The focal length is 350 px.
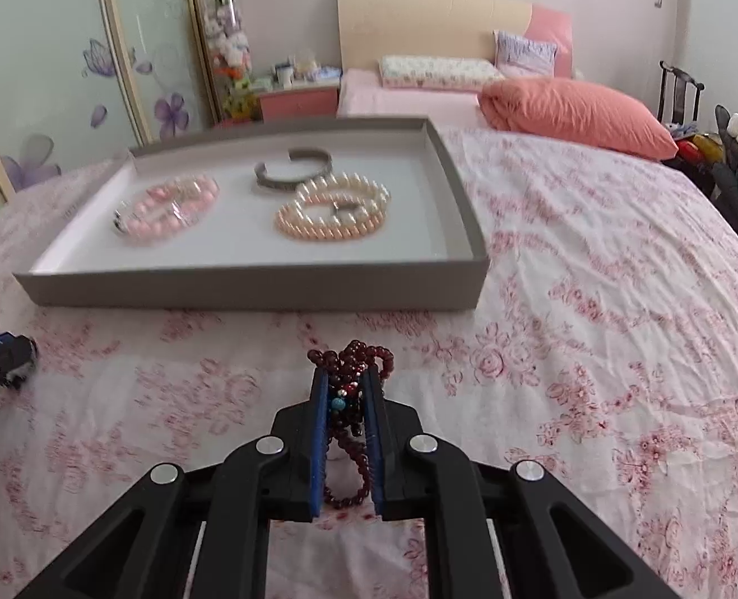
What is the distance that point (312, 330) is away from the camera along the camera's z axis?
0.551ft

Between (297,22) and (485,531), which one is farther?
(297,22)

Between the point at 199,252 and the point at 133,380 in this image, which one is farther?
the point at 199,252

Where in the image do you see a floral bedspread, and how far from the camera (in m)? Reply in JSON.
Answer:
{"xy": [599, 320], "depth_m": 0.166}

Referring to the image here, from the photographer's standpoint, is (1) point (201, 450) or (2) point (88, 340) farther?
(2) point (88, 340)

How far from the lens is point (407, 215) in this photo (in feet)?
0.751

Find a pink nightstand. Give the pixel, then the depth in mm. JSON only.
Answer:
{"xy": [297, 96], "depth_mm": 1609}

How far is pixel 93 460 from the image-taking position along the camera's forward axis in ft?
0.370

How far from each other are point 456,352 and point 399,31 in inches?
82.80

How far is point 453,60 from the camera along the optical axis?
5.120 ft

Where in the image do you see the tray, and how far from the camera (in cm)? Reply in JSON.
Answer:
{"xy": [258, 292], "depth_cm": 16.2}

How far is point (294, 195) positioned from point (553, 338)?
202 mm

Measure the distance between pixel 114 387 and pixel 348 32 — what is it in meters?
2.121

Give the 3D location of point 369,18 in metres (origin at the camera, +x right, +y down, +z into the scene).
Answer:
(0.035, -1.604, 1.492)

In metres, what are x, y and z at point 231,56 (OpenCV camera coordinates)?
(-0.768, -1.405, 1.511)

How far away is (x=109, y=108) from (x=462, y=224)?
1548 millimetres

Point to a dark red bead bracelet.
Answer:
(350, 370)

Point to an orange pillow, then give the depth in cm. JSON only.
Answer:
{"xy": [577, 116], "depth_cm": 83.2}

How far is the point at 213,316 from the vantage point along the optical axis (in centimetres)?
17.4

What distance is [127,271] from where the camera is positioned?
0.149m

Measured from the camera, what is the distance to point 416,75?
1.422 metres

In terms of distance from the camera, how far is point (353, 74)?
1.636 meters
